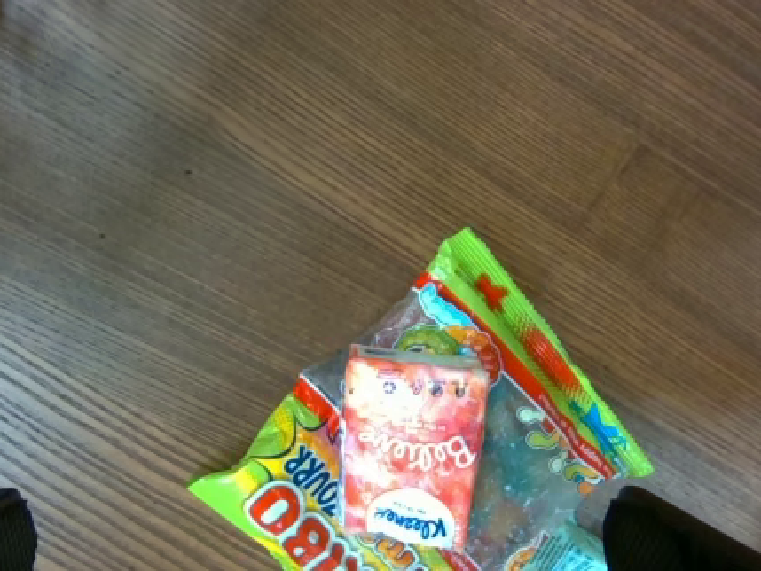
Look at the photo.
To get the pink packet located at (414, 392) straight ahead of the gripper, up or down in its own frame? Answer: down
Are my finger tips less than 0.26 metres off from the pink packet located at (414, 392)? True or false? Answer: true
